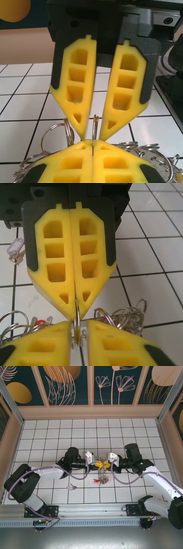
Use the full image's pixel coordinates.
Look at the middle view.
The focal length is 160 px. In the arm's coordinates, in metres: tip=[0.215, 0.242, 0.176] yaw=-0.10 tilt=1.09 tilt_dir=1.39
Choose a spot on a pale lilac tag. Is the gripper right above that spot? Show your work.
Pale lilac tag: at (16, 249)
Spot straight below the gripper: (79, 329)
Offset right in the image ≈ -0.101 m
Offset up in the image ≈ 0.197 m
Image right, in the arm's axes = (cos(yaw), sin(yaw)) = (cos(-0.10), sin(-0.10)) = (0.995, -0.100)
Image up, in the arm's axes = (-sin(yaw), cos(yaw)) = (0.100, 0.995)
Move = offset right × image right + offset up × image up = -0.101 × (0.995, -0.100) + 0.197 × (0.100, 0.995) = (-0.081, 0.206) m
Target = tip + move = (0.215, 0.242) + (-0.081, 0.206) = (0.134, 0.448) m
Length of the move = √((-0.081)² + 0.206²) = 0.221 m
Lined up (within 0.02 m)? 0.221 ≥ 0.02, so no
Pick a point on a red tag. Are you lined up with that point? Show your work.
Red tag: at (40, 322)
Spot straight below the gripper: (79, 329)
Offset right in the image ≈ -0.037 m
Offset up in the image ≈ 0.055 m
Image right, in the arm's axes = (cos(yaw), sin(yaw)) = (cos(-0.10), sin(-0.10)) = (0.995, -0.100)
Image up, in the arm's axes = (-sin(yaw), cos(yaw)) = (0.100, 0.995)
Move = offset right × image right + offset up × image up = -0.037 × (0.995, -0.100) + 0.055 × (0.100, 0.995) = (-0.031, 0.058) m
Target = tip + move = (0.215, 0.242) + (-0.031, 0.058) = (0.184, 0.300) m
Length of the move = √((-0.031)² + 0.058²) = 0.066 m
Lined up (within 0.02 m)? 0.066 ≥ 0.02, so no
